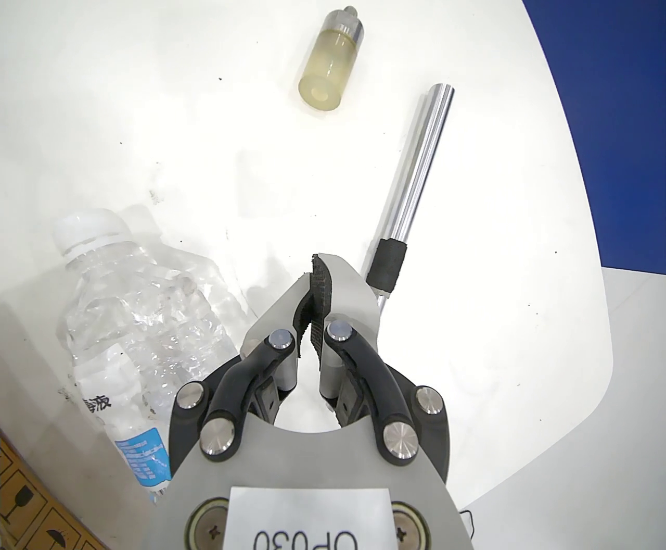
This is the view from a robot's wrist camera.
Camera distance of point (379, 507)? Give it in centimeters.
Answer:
approx. 5.6 centimeters
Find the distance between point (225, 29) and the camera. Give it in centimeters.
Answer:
approx. 13.9 centimeters
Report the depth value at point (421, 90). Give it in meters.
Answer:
approx. 0.161 meters
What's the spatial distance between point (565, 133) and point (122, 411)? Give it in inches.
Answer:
approx. 13.8 inches
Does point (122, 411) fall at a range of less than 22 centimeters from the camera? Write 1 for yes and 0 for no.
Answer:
1
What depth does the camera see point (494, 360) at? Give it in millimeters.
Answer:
approx. 198 millimeters
